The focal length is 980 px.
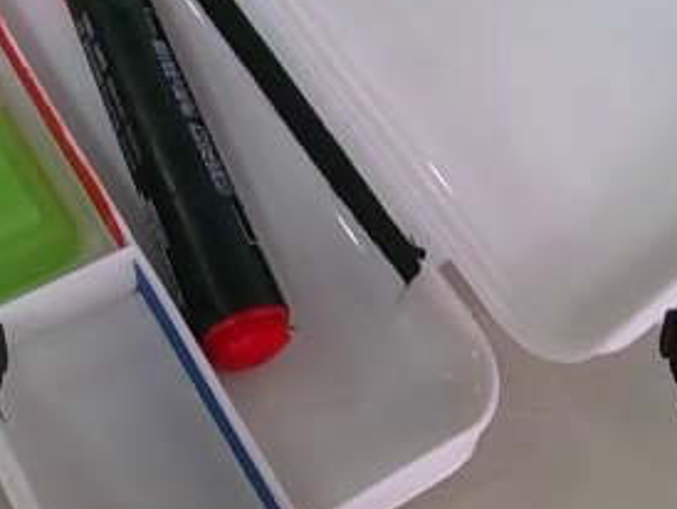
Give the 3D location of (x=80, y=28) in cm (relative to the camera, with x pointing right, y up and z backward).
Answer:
(-5.7, 5.0, -21.0)

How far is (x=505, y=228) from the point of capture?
0.196m

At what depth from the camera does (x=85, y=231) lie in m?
0.186

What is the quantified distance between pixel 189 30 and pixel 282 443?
0.102 meters

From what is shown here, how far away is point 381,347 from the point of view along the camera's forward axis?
0.651ft

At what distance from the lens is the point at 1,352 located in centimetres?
9.9

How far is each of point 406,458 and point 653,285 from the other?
5.5 centimetres

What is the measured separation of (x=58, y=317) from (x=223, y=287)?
0.033 m

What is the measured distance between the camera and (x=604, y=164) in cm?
17.7

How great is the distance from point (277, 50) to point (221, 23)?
1.5 centimetres

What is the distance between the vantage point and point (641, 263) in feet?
0.568

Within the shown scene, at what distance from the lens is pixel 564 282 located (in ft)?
0.614

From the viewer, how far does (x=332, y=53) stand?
21.8 cm

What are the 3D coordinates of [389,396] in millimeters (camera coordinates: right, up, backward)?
(10, -28, -193)

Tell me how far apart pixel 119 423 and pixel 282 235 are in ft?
0.177

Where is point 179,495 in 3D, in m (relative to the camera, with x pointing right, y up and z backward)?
(-0.029, -0.044, -0.177)

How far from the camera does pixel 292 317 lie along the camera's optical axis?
0.655ft

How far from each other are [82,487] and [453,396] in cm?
7.3
